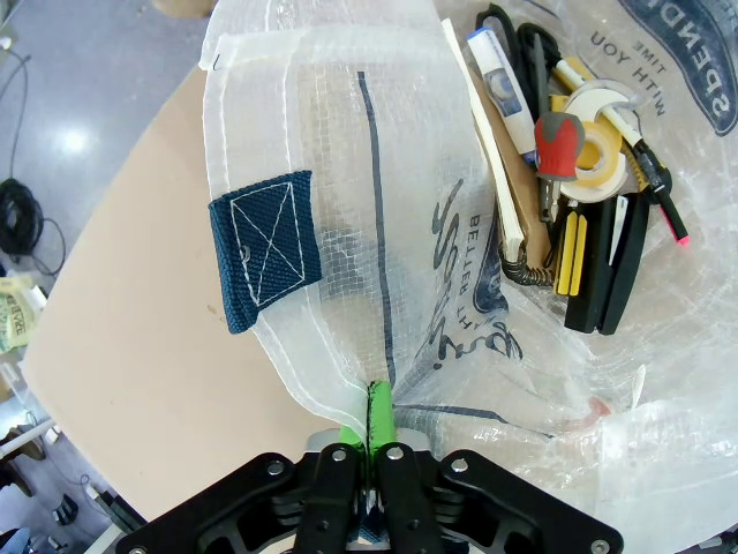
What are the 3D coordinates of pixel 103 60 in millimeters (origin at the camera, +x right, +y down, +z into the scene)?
(-1025, -859, 1224)

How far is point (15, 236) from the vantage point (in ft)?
4.57

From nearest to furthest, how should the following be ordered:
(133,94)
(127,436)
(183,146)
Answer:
(183,146)
(127,436)
(133,94)

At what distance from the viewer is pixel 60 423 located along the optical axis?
422 millimetres

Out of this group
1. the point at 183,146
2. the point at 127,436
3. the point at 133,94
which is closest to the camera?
the point at 183,146

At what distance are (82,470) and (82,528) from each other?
0.52 meters

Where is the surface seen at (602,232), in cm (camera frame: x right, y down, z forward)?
(15.4, -3.3, 24.3)

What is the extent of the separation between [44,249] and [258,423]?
1.64 metres

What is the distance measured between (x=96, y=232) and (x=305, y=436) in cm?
29.7

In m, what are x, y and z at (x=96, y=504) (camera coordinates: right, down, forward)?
(-1.381, 1.129, 1.589)

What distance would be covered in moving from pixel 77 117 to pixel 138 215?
4.680ft

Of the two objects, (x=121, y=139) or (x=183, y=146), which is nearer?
(x=183, y=146)

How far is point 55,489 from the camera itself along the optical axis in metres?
1.63

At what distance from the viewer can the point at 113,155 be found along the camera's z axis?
4.179 feet

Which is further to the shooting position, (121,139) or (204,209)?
(121,139)

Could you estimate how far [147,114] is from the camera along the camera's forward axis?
4.037 ft

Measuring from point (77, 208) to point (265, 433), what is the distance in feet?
4.81

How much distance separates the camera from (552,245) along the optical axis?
263 mm

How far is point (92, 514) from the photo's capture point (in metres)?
1.61

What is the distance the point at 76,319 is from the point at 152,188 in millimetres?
183

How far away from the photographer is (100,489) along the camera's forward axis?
155.8 centimetres

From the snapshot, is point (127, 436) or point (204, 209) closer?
point (204, 209)

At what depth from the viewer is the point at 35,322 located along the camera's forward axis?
4.054 ft
